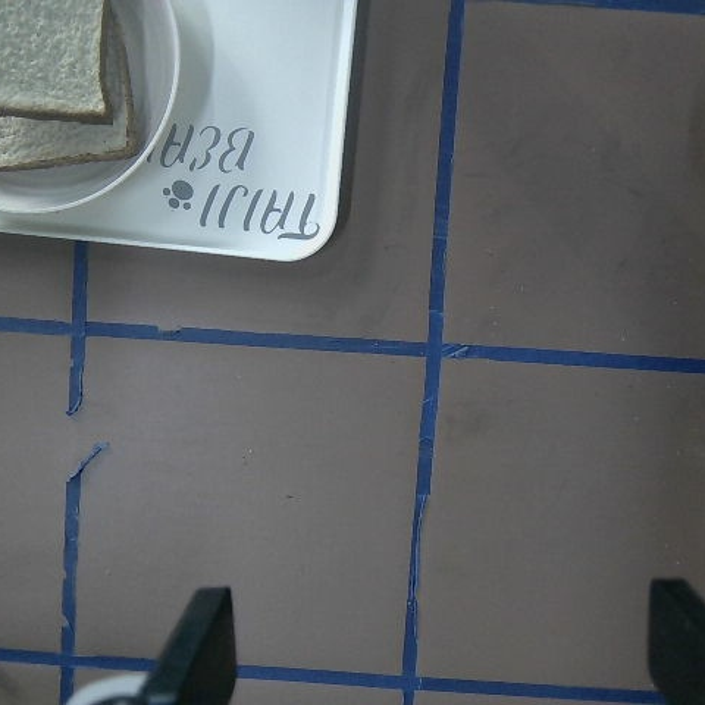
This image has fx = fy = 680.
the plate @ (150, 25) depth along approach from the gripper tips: 0.32 m
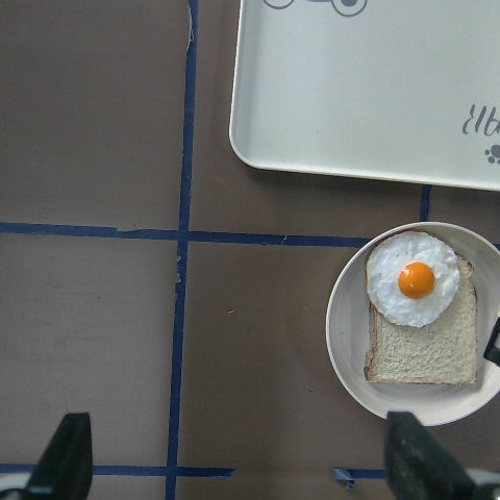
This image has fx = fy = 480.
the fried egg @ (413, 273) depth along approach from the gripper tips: 0.29 m
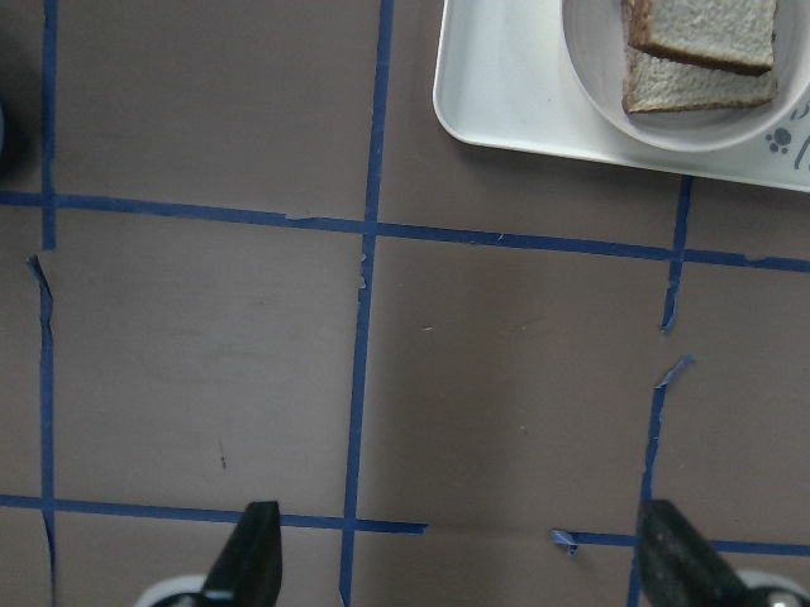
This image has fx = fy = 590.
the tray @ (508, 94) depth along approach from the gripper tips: 0.30 m
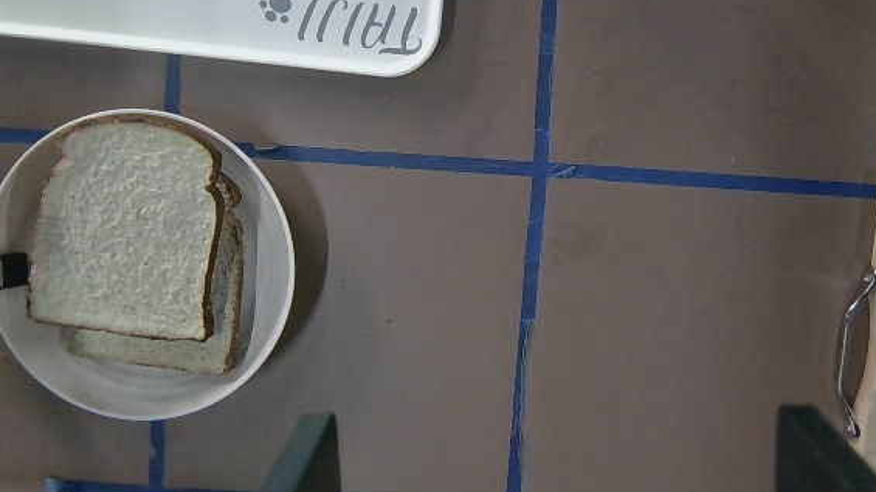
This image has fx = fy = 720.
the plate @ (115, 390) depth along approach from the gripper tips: 0.30 m
